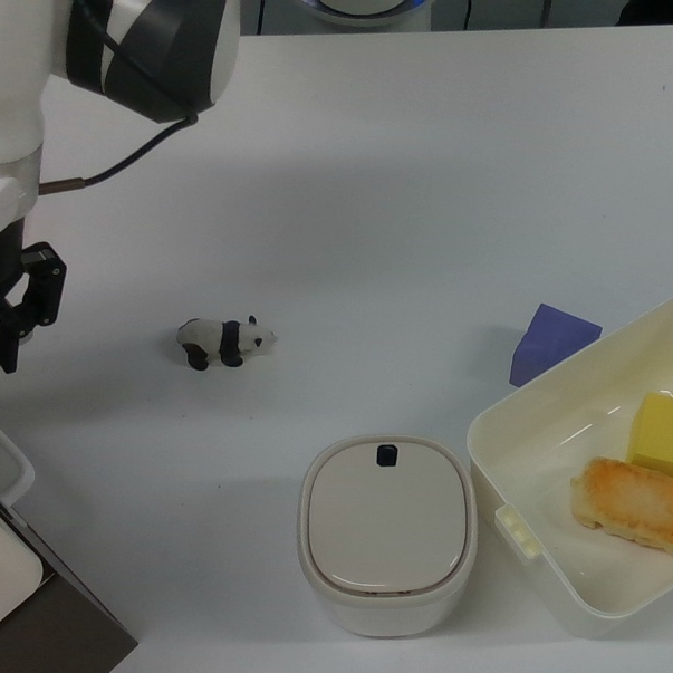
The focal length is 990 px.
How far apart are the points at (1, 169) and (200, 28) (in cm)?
14.1
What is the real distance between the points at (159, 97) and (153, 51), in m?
0.03
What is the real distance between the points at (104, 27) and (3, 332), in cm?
26.1
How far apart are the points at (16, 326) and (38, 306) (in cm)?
2.1
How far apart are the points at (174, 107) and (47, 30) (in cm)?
9.7
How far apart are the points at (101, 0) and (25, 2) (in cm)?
7.4
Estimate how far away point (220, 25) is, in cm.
59.5
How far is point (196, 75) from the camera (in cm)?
59.9
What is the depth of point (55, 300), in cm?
72.4
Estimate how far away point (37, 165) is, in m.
0.60
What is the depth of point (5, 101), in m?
0.54
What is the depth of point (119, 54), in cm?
58.7
